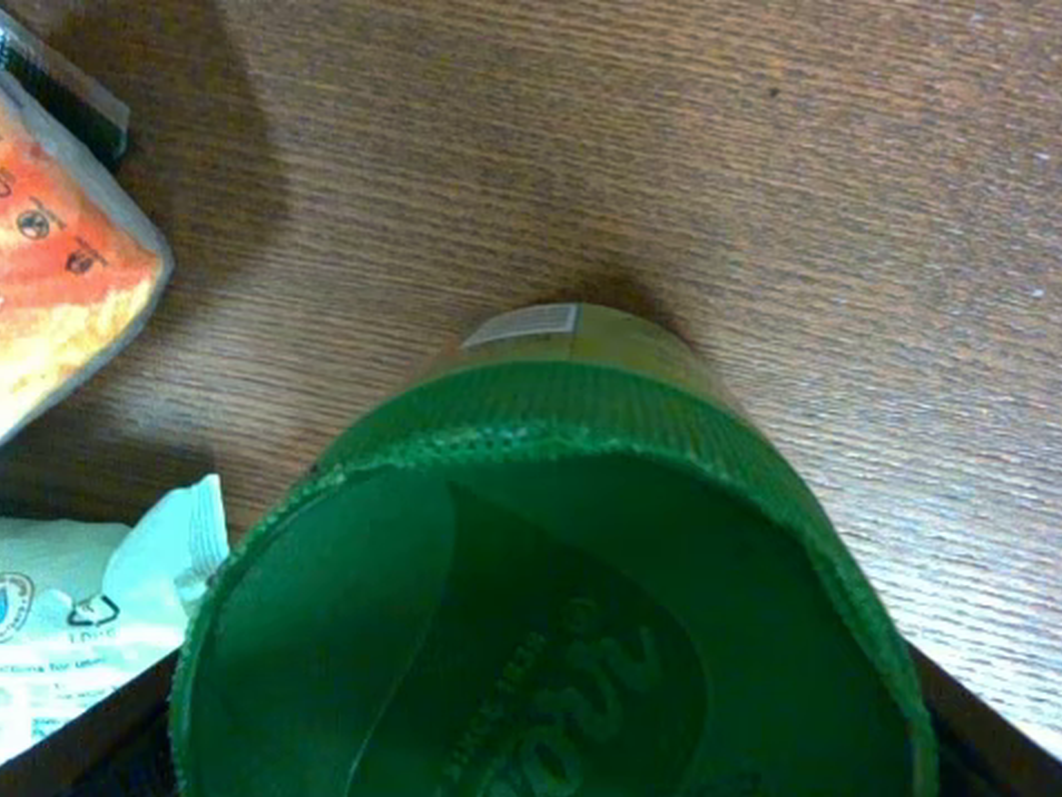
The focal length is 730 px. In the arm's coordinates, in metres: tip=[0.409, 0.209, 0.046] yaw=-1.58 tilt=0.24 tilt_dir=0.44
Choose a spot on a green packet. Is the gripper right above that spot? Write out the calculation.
Green packet: at (90, 110)
Spot straight below the gripper: (534, 515)
Gap right in the picture ≈ -0.084 m
Gap up in the picture ≈ 0.078 m
Picture right, in the arm's axes = (cos(yaw), sin(yaw)) = (cos(-1.58), sin(-1.58)) = (-0.009, -1.000)
Picture up, in the arm's axes = (-sin(yaw), cos(yaw)) = (1.000, -0.009)
Move = gap right × picture right + gap up × picture up = -0.084 × (-0.009, -1.000) + 0.078 × (1.000, -0.009) = (0.079, 0.083) m
Goal = tip + move = (0.409, 0.209) + (0.079, 0.083) = (0.488, 0.292) m
Distance to move = √(0.079² + 0.083²) = 0.115 m
Lined up (within 0.02 m)? 0.115 ≥ 0.02, so no
